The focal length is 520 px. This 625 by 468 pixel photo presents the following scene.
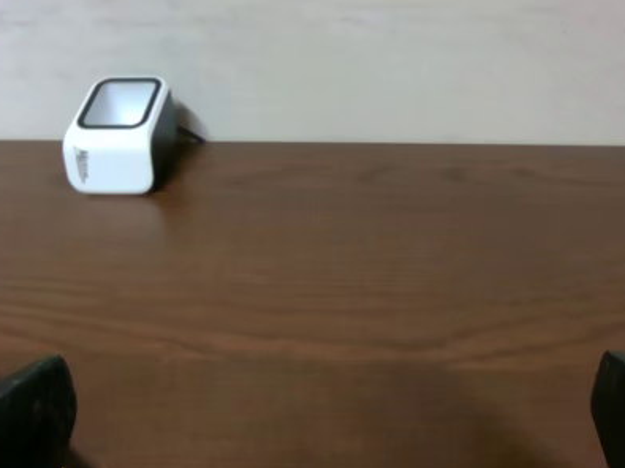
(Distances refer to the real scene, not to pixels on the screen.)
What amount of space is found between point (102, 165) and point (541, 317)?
0.40 metres

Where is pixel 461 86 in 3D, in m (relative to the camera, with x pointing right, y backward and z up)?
(0.164, -0.555, 0.163)

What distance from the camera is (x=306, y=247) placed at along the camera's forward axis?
0.42 metres

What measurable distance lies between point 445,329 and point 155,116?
0.34 meters

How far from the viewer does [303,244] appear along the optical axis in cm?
42.6

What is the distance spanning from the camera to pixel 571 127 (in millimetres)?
570

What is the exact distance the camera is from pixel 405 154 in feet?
1.86

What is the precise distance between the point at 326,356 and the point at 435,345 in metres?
0.07

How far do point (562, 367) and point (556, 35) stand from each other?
37.6 cm

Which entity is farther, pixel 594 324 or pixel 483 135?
pixel 483 135

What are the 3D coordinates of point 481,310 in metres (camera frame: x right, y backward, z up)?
(0.115, -0.347, -0.052)

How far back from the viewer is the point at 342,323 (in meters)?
0.34

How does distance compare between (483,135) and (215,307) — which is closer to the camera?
(215,307)

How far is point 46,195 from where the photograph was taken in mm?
521

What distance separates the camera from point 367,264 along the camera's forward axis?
1.306 ft

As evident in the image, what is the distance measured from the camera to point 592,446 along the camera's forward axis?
258mm

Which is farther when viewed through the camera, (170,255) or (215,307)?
(170,255)
